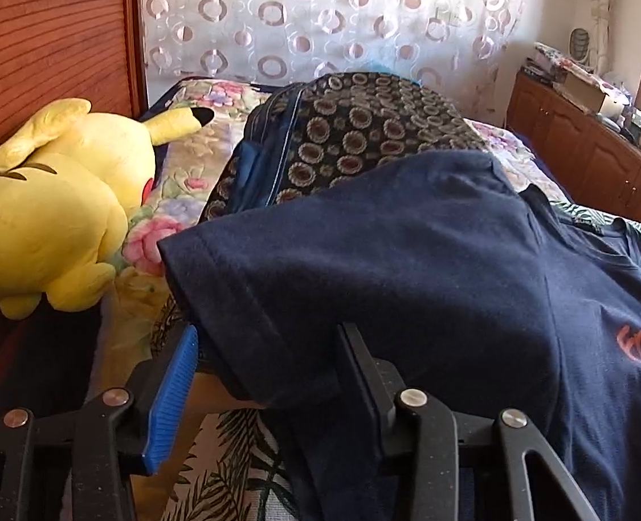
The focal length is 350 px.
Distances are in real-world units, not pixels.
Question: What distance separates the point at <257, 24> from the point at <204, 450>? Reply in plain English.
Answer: They're about 75.2 inches apart.

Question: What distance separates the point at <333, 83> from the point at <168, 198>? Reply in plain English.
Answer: They're about 15.6 inches apart.

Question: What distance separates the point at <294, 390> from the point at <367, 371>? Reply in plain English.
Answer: They're about 1.5 inches apart.

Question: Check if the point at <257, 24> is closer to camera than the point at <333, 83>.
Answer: no

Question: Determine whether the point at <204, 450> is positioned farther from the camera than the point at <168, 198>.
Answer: no

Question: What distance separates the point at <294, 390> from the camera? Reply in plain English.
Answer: Around 4.7 inches.

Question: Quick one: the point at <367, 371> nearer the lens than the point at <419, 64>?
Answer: yes

